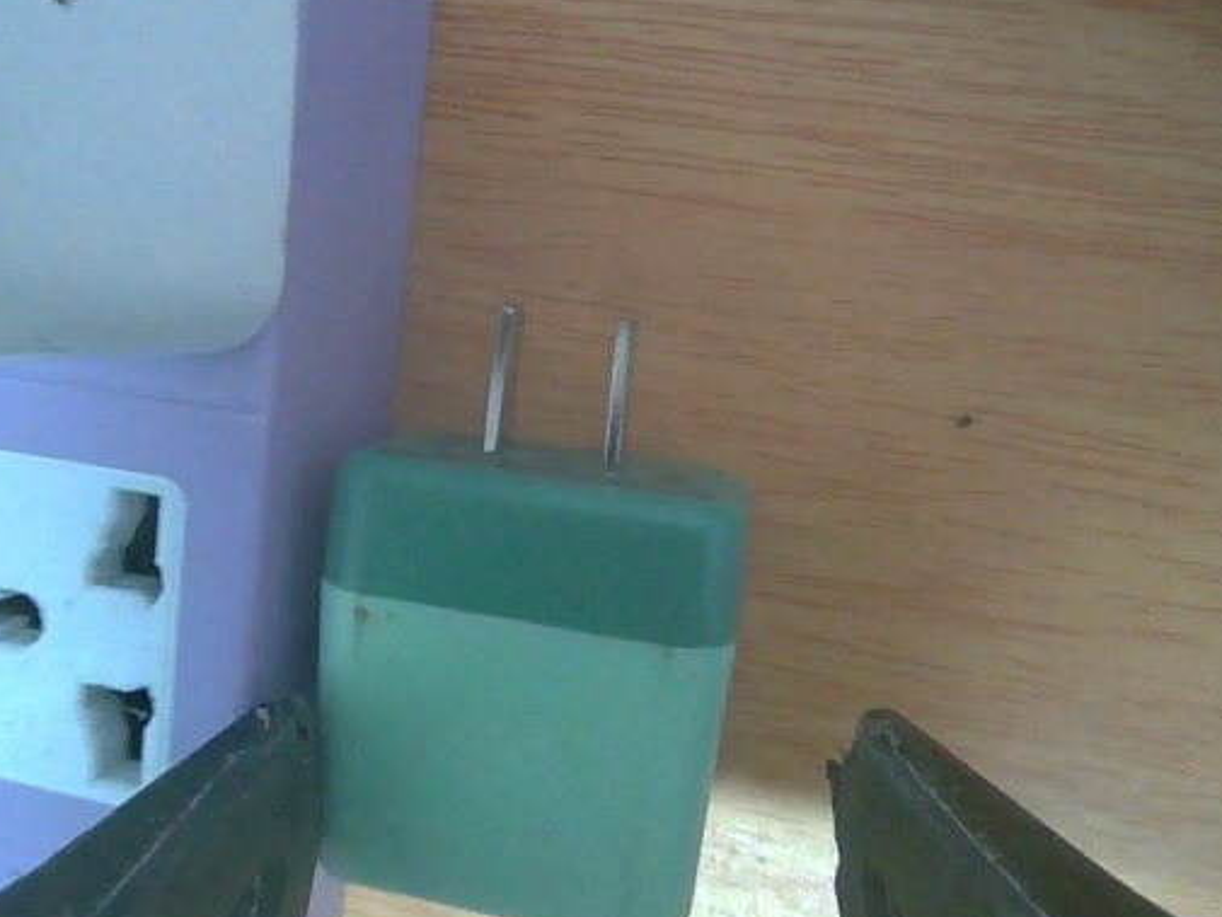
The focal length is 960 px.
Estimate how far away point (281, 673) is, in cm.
9.8
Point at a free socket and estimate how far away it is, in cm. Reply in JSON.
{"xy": [30, 623], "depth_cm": 9.6}
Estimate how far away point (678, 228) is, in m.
0.109
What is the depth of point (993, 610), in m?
0.106
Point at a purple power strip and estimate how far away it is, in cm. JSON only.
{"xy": [359, 165], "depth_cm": 9.9}
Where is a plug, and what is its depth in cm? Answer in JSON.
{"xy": [528, 683], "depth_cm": 8.8}
